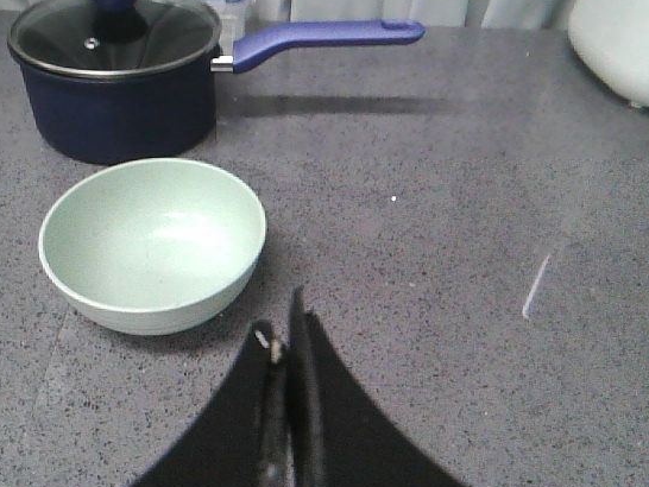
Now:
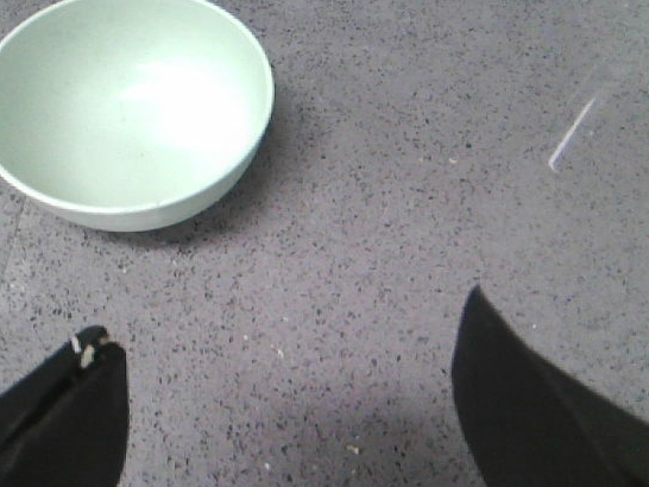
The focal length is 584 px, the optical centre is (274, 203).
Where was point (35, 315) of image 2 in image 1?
[68, 407]
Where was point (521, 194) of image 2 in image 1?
[468, 309]
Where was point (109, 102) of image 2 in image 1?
[137, 242]
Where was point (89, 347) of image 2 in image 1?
on the gripper
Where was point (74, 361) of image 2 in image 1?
on the gripper
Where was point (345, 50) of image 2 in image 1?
[323, 204]
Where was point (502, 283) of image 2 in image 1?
[457, 379]
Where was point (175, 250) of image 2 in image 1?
[185, 354]
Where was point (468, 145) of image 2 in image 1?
[424, 273]
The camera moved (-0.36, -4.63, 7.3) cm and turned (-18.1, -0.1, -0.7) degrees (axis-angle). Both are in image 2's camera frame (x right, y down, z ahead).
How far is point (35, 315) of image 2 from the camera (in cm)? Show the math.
Same point in image 1: (68, 407)
Lens distortion: small
Without the rotation = (68, 407) rotated by (18.1, 0.1, 0.7) degrees = (79, 212)
Disparity in y = 212 − 315 = -103 px
Pixels from centre = 212 − 203 = 9 px
Depth = (focal length × move down − pixels from centre × move ahead) / disparity = (584 × (-4.63) − 9 × 7.3) / (-103) = (-2703.92 − 65.7) / (-103) = -2769.62 / (-103) = 26.9 cm
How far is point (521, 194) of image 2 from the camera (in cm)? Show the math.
Same point in image 1: (468, 309)
Lens distortion: small
Without the rotation = (468, 309) rotated by (18.1, 0.1, 0.7) degrees = (468, 125)
Disparity in y = 125 − 194 = -69 px
Pixels from centre = 125 − 203 = -78 px
Depth = (focal length × move down − pixels from centre × move ahead) / disparity = (584 × (-4.63) − (-78) × 7.3) / (-69) = (-2703.92 − (-569.4)) / (-69) = -2134.52 / (-69) = 30.9 cm
